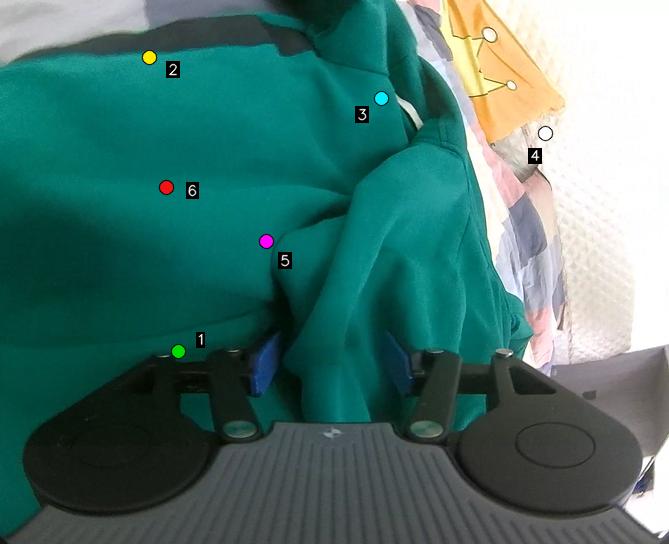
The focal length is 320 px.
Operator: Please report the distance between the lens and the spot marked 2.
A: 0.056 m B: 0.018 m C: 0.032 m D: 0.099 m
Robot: D
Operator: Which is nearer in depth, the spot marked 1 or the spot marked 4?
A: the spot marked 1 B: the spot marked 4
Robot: A
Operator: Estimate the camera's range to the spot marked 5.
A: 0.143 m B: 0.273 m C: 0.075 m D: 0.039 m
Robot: A
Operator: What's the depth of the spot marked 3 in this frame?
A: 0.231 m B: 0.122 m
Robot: A
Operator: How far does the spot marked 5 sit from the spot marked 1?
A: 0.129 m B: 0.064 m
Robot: B
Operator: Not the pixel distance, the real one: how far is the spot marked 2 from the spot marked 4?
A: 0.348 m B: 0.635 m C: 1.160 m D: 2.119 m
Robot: C
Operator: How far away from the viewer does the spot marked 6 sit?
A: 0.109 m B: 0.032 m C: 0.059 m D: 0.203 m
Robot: A
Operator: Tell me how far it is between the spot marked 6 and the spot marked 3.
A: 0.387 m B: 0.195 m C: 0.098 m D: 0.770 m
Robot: B
